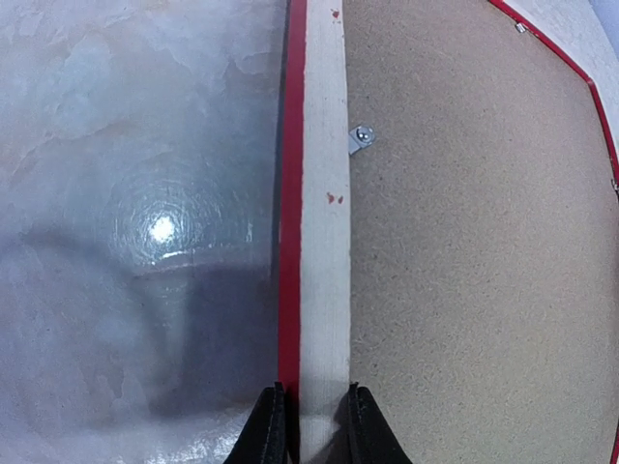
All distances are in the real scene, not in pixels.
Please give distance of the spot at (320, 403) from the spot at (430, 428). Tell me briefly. Somewhere around 8.3 centimeters.
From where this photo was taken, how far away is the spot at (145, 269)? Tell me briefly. 12.3 centimeters from the camera.
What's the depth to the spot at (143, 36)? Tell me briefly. Maybe 13.1 centimeters.
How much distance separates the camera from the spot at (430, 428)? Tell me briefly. Roughly 13.0 centimeters.
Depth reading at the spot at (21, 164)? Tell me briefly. Somewhere near 10.8 centimeters.
